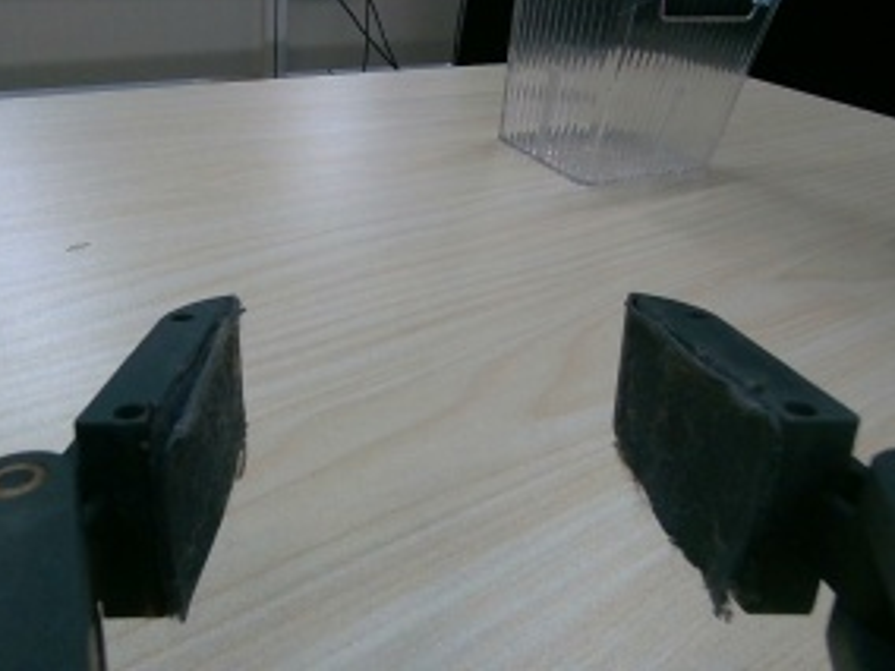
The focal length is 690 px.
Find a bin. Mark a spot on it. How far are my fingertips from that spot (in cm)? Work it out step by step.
Where the fingertips would meet: pixel (436, 338), depth ~ 11.4 cm
Bin: pixel (631, 48), depth ~ 31.5 cm
Ahead = object depth - fingertip depth = 31.5 - 11.4 = 20.1 cm
Right of the fingertips ~ 10.8 cm
Down from the fingertips ~ -12.1 cm
Total distance = sqrt(ahead**2 + right**2 + down**2) = sqrt(20.1**2 + 10.8**2 + (-12.1)**2) = 25.8 cm
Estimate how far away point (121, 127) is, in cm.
37.2
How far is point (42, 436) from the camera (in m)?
0.174
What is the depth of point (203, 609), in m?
0.139
